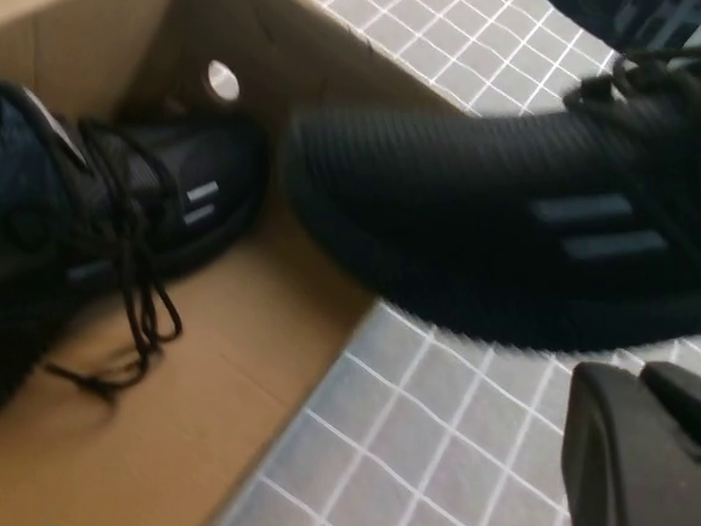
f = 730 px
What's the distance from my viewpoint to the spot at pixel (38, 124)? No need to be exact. About 13 in.
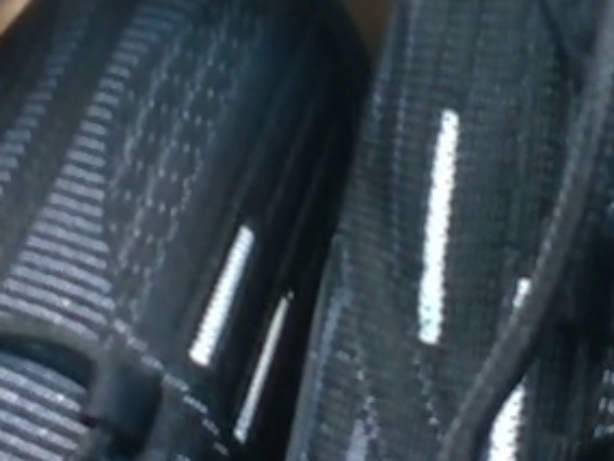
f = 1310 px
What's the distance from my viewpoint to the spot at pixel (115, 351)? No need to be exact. About 7 in.
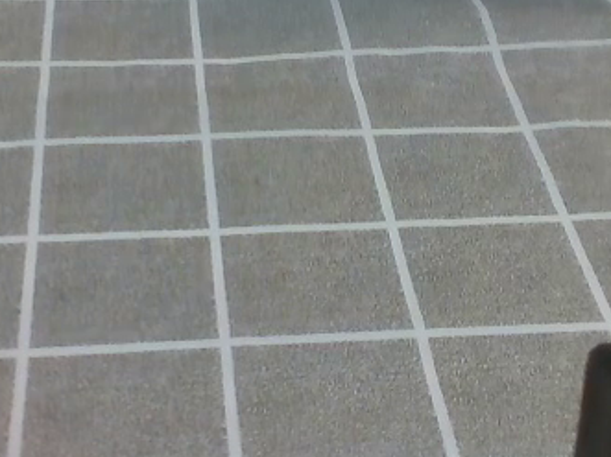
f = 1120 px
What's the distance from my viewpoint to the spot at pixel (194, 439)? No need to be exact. About 10 in.
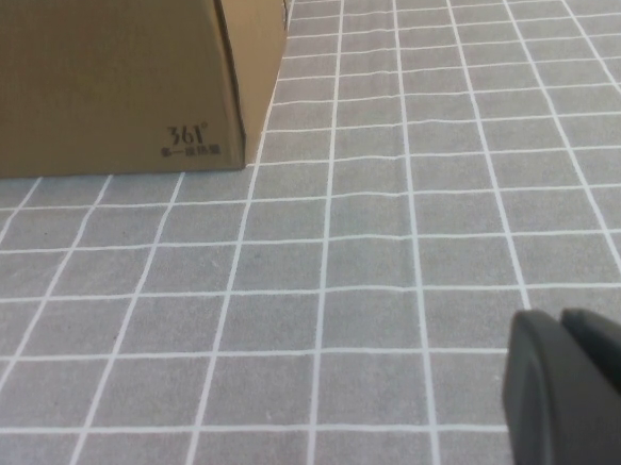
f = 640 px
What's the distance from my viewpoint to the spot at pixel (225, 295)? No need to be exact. About 13 in.
